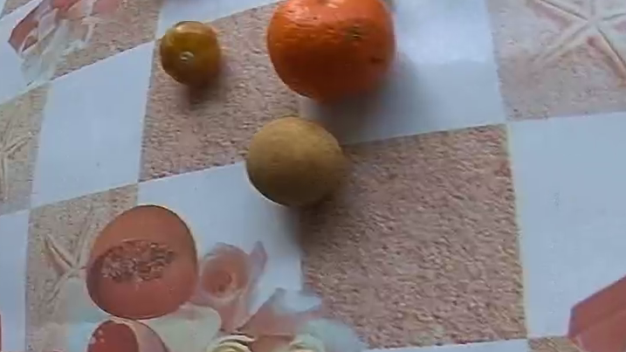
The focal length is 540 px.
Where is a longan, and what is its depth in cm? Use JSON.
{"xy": [296, 162], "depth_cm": 14.4}
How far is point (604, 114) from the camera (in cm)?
14.6
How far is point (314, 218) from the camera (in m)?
0.17
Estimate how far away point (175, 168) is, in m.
0.18
